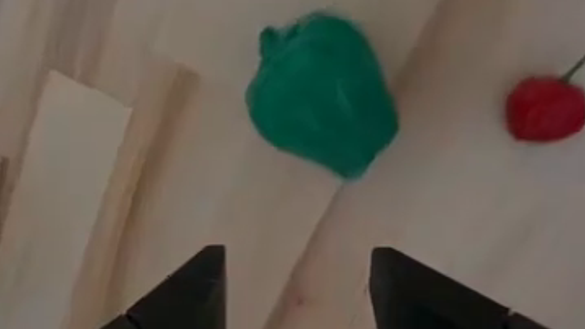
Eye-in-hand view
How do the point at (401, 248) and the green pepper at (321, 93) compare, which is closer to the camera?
It looks like the green pepper at (321, 93) is nearer.
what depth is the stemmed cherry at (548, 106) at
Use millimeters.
187 millimetres, roughly.
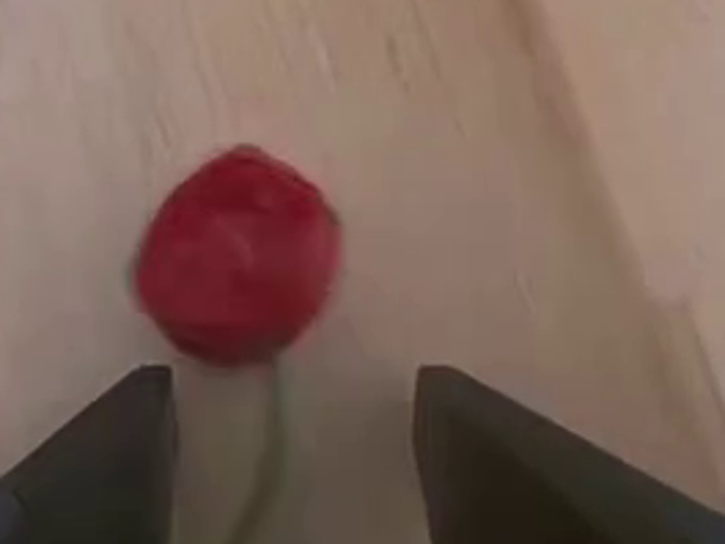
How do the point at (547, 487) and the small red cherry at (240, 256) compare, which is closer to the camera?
It looks like the point at (547, 487) is nearer.
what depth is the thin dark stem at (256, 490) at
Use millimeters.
107 millimetres, roughly.
